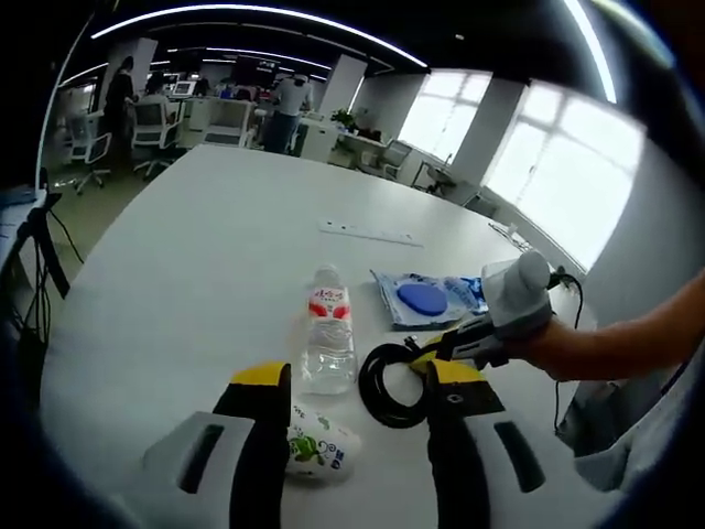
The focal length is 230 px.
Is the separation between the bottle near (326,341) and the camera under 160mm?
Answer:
Nope.
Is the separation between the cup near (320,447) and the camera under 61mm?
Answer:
Nope.
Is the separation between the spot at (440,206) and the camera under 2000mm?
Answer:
Yep.
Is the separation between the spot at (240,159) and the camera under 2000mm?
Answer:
Yep.
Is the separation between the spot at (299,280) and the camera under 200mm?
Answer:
Nope.
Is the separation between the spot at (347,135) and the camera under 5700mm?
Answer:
Yep.
